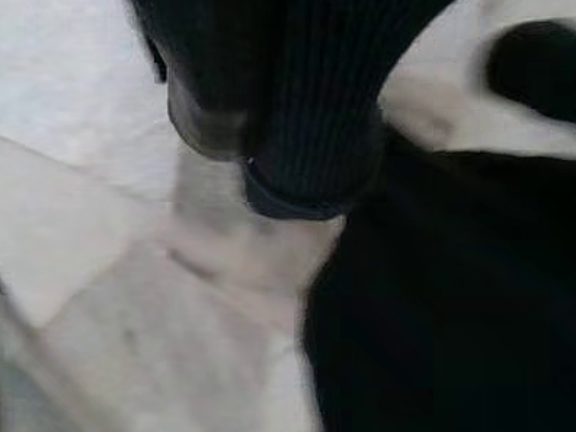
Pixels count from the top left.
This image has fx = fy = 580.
[request] Distance of the spot at <233, 306> from the lens?
[A] 134 centimeters [B] 71 centimeters
[reply] B
[request] I'm trying to figure out if the spot at <61, 35> or the spot at <66, 429> is closer to the camera. Which?
[A] the spot at <66, 429> [B] the spot at <61, 35>
[reply] B
[request] Straight-line distance, the spot at <154, 221> to the spot at <226, 394>?
[A] 25 centimeters [B] 8 centimeters [C] 17 centimeters [D] 11 centimeters
[reply] A
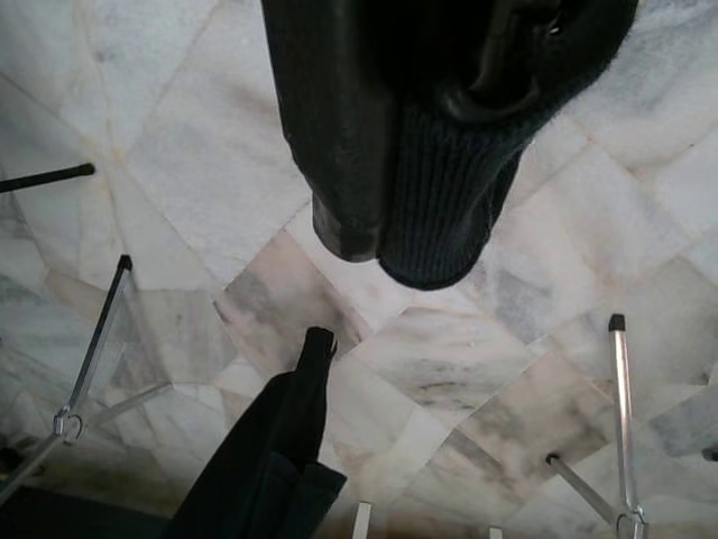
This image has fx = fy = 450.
[request] Distance of the spot at <463, 147> from the lens?
[A] 3 centimeters [B] 15 centimeters [C] 8 centimeters [D] 5 centimeters
[reply] C
[request] I'm trying to figure out if the spot at <347, 310> or the spot at <678, 48> is closer to the camera. Which?
[A] the spot at <678, 48> [B] the spot at <347, 310>
[reply] A
[request] Straight-line distance, the spot at <663, 74> to the spot at <609, 184>?
[A] 17 centimeters [B] 8 centimeters [C] 2 centimeters [D] 4 centimeters
[reply] A
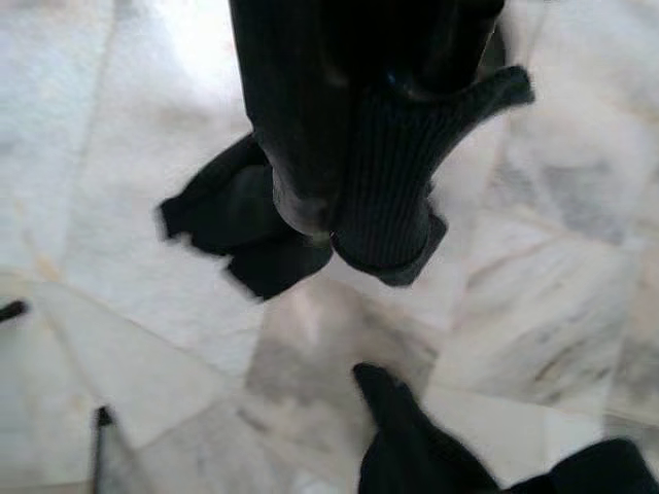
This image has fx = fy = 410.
[request] Distance of the spot at <268, 407> from the lens?
[A] 48 centimeters [B] 70 centimeters
[reply] B
[request] Straight-line distance, the spot at <167, 131> to the spot at <135, 418>?
[A] 101 centimeters [B] 22 centimeters [C] 47 centimeters [D] 215 centimeters
[reply] C
